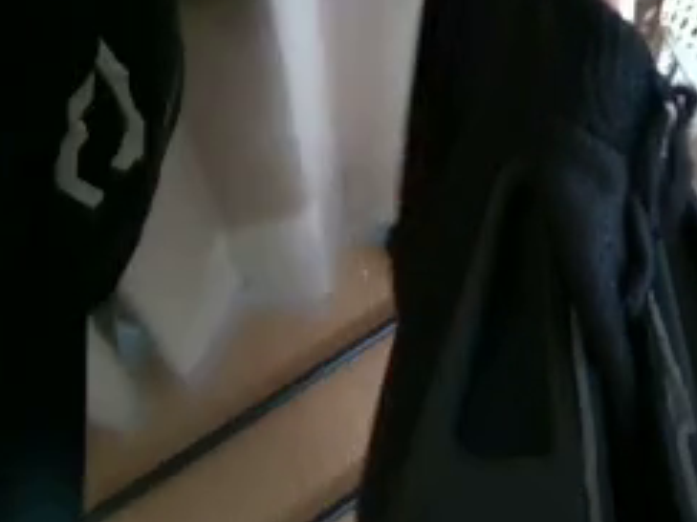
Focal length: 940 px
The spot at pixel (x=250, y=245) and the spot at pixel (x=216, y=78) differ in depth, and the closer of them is the spot at pixel (x=216, y=78).
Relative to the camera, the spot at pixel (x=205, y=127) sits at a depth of 0.871 metres.
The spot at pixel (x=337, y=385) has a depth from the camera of 1.270 metres.
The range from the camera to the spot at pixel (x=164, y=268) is 1.026 metres.
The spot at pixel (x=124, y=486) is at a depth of 1.226 metres.
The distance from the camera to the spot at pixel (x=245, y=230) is 1.082 metres.
